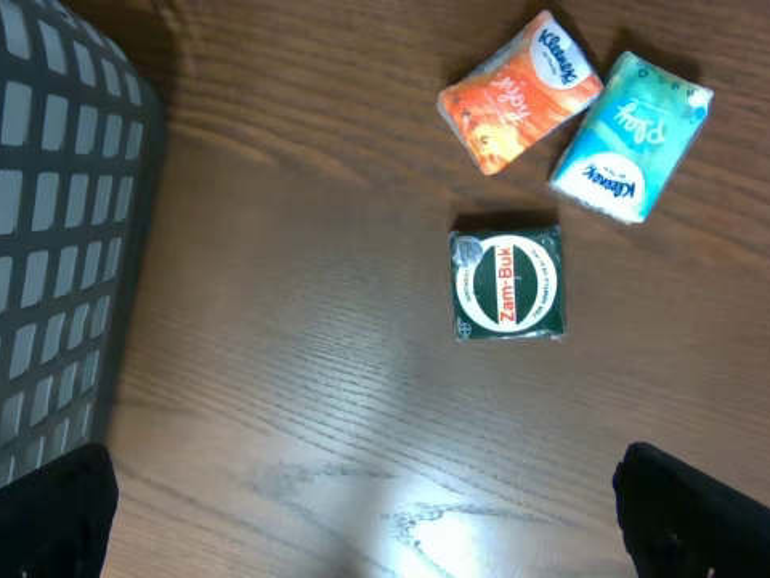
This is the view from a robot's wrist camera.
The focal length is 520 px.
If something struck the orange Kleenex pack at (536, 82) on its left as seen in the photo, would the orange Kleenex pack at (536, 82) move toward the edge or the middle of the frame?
the edge
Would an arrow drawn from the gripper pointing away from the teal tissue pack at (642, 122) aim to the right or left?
left
